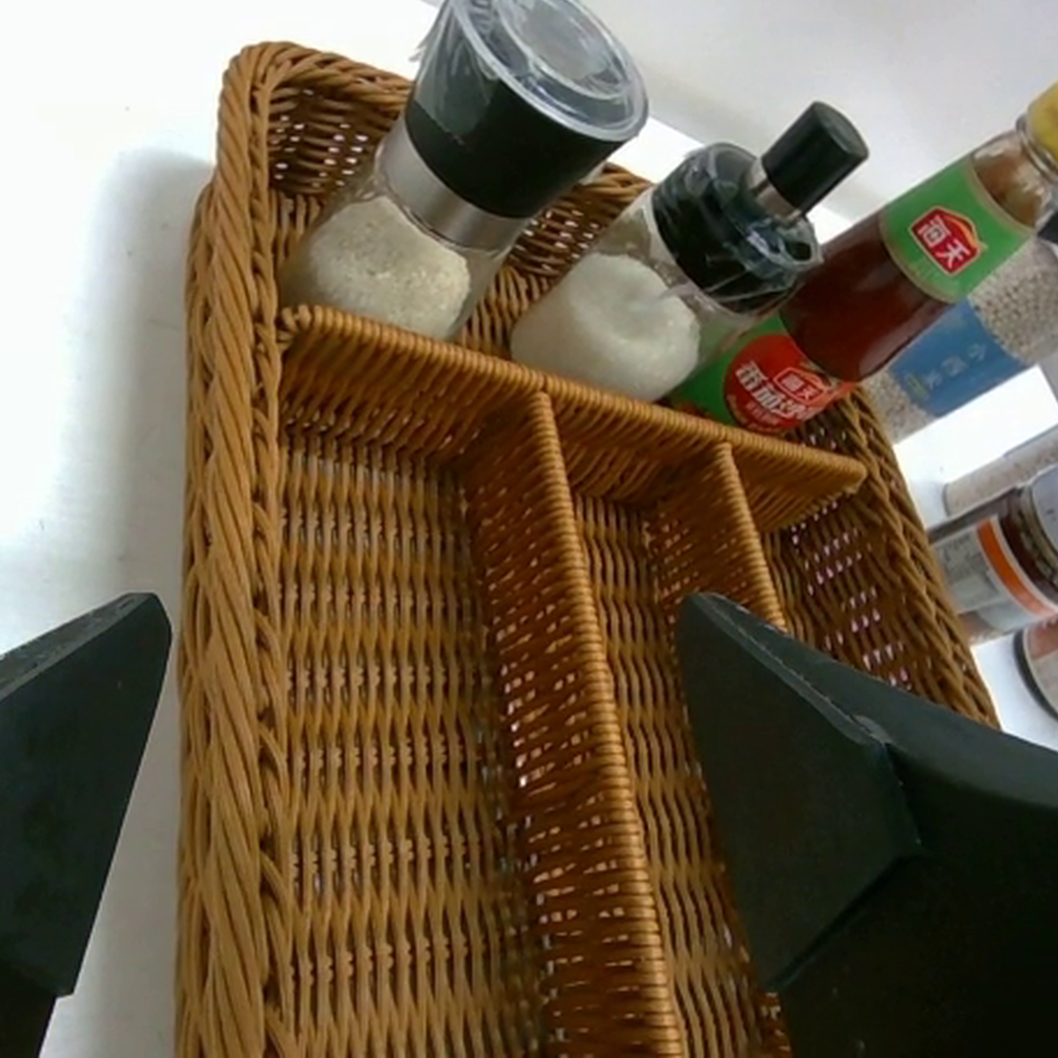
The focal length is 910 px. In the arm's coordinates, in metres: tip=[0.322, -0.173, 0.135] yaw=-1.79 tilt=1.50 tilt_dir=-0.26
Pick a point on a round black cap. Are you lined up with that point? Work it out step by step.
Round black cap: at (820, 149)
Spot straight below the gripper: (275, 732)
Error right in the image ≈ 0.120 m
Error up in the image ≈ 0.179 m
Image right, in the arm's axes = (cos(yaw), sin(yaw)) = (cos(-1.79), sin(-1.79)) = (-0.217, -0.976)
Image up, in the arm's axes = (-sin(yaw), cos(yaw)) = (0.976, -0.217)
Move = error right × image right + error up × image up = 0.120 × (-0.217, -0.976) + 0.179 × (0.976, -0.217) = (0.149, -0.156) m
Goal = tip + move = (0.322, -0.173) + (0.149, -0.156) = (0.471, -0.329) m
Length of the move = √(0.149² + (-0.156)²) = 0.216 m
Lined up (within 0.02 m)? 0.216 ≥ 0.02, so no
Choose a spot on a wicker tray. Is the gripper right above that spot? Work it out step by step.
Wicker tray: at (450, 839)
Spot straight below the gripper: (275, 732)
Error right in the image ≈ 0.074 m
Error up in the image ≈ -0.001 m
Image right, in the arm's axes = (cos(yaw), sin(yaw)) = (cos(-1.79), sin(-1.79)) = (-0.217, -0.976)
Image up, in the arm's axes = (-sin(yaw), cos(yaw)) = (0.976, -0.217)
Move = error right × image right + error up × image up = 0.074 × (-0.217, -0.976) + (-0.001) × (0.976, -0.217) = (-0.017, -0.072) m
Goal = tip + move = (0.322, -0.173) + (-0.017, -0.072) = (0.305, -0.245) m
Length of the move = √((-0.017)² + (-0.072)²) = 0.074 m
Lined up (within 0.02 m)? 0.074 ≥ 0.02, so no
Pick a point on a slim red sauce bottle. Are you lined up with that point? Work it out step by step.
Slim red sauce bottle: at (917, 253)
Spot straight below the gripper: (275, 732)
Error right in the image ≈ 0.168 m
Error up in the image ≈ 0.165 m
Image right, in the arm's axes = (cos(yaw), sin(yaw)) = (cos(-1.79), sin(-1.79)) = (-0.217, -0.976)
Image up, in the arm's axes = (-sin(yaw), cos(yaw)) = (0.976, -0.217)
Move = error right × image right + error up × image up = 0.168 × (-0.217, -0.976) + 0.165 × (0.976, -0.217) = (0.125, -0.200) m
Goal = tip + move = (0.322, -0.173) + (0.125, -0.200) = (0.447, -0.373) m
Length of the move = √(0.125² + (-0.200)²) = 0.236 m
Lined up (within 0.02 m)? 0.236 ≥ 0.02, so no
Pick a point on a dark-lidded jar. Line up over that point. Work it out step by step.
Dark-lidded jar: at (1052, 547)
Spot straight below the gripper: (275, 732)
Error right in the image ≈ 0.326 m
Error up in the image ≈ 0.135 m
Image right, in the arm's axes = (cos(yaw), sin(yaw)) = (cos(-1.79), sin(-1.79)) = (-0.217, -0.976)
Image up, in the arm's axes = (-sin(yaw), cos(yaw)) = (0.976, -0.217)
Move = error right × image right + error up × image up = 0.326 × (-0.217, -0.976) + 0.135 × (0.976, -0.217) = (0.061, -0.347) m
Goal = tip + move = (0.322, -0.173) + (0.061, -0.347) = (0.383, -0.520) m
Length of the move = √(0.061² + (-0.347)²) = 0.352 m
Lined up before the move (within 0.02 m)? 0.352 ≥ 0.02, so no
